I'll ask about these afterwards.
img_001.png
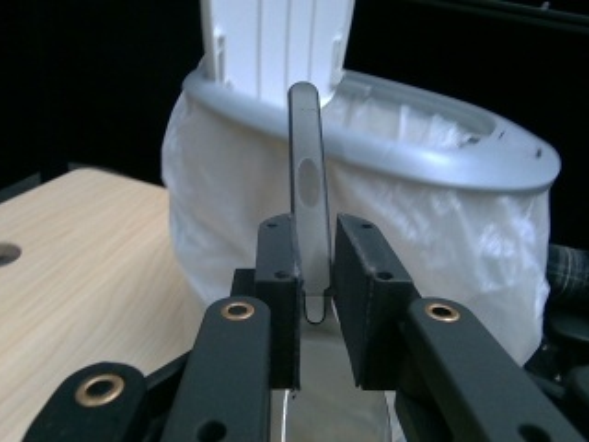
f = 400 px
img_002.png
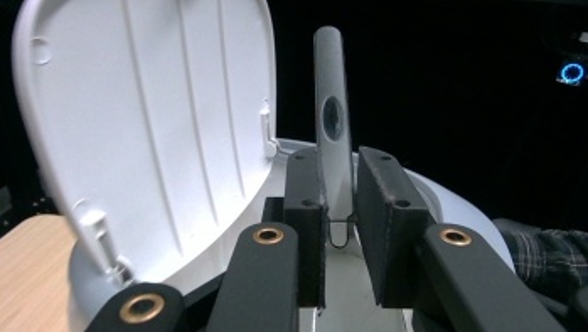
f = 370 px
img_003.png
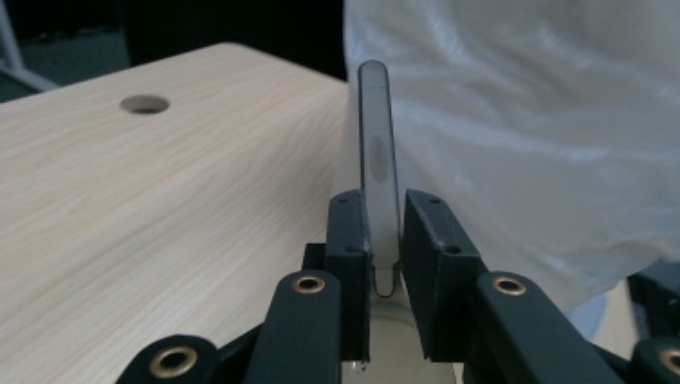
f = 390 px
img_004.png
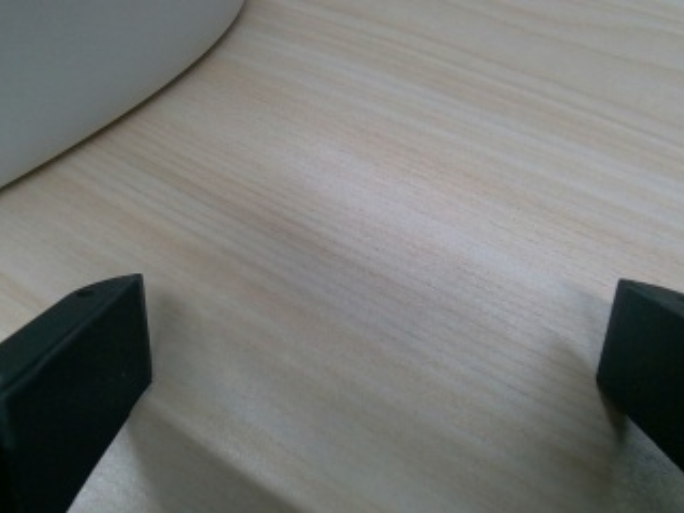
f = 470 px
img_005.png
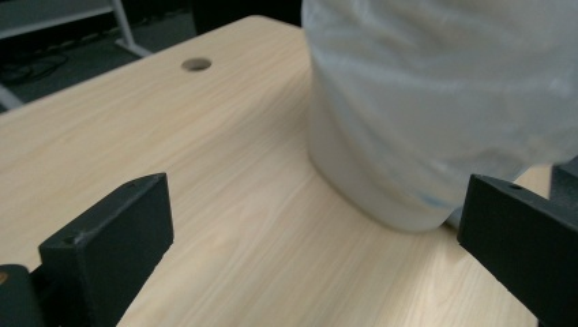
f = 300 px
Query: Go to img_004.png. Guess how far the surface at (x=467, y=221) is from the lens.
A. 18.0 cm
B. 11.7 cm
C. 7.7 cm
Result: B
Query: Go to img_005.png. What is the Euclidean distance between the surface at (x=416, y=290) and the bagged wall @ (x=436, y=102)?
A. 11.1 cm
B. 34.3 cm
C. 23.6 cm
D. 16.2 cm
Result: D
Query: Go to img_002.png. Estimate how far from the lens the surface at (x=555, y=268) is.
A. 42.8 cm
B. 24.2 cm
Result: A
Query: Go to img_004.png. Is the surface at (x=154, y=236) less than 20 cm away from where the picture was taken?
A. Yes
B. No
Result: A
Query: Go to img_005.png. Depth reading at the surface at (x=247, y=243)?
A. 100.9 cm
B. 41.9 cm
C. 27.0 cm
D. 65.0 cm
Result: C
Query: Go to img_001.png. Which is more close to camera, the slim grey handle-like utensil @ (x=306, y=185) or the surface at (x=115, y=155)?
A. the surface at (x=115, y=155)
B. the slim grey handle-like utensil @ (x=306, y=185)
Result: B
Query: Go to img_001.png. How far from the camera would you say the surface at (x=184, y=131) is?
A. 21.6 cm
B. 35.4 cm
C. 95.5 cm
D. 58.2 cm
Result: A
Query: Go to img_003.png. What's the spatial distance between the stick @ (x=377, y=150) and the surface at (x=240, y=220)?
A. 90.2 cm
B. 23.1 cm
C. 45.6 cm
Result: B
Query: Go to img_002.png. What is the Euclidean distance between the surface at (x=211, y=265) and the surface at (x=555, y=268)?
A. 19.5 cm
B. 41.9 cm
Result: B
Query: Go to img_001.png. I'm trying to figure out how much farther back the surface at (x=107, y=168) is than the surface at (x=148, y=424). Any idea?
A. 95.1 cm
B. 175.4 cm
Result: B
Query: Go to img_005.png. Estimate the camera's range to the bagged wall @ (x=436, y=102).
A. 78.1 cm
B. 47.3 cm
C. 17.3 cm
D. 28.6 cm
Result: C
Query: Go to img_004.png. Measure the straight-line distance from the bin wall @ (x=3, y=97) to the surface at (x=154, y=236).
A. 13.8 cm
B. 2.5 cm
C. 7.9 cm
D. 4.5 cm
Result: D
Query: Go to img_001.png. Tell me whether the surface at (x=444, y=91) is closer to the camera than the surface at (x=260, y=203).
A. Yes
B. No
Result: B
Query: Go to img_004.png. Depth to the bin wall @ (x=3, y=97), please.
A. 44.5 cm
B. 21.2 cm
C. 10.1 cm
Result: C
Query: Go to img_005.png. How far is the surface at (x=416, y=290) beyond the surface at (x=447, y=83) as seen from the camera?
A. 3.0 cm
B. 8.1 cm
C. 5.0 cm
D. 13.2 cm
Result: B
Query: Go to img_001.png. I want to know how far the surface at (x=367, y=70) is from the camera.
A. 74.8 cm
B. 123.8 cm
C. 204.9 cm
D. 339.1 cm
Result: B
